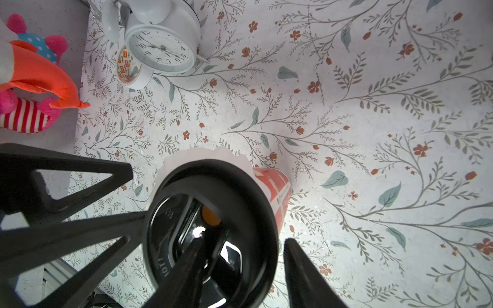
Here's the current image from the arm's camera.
Relative to the TCP, is the white alarm clock near (161,25) off to the right?
(A) Yes
(B) No
(B)
Should the arm shift up or down, in the image from its camera, to be aimed at the white alarm clock near (161,25)?
(A) up
(B) down
(A)
What's the along-axis gap between the gripper tips and the white alarm clock near (161,25)?
(A) 38.7 cm
(B) 11.3 cm
(C) 21.0 cm
(C)
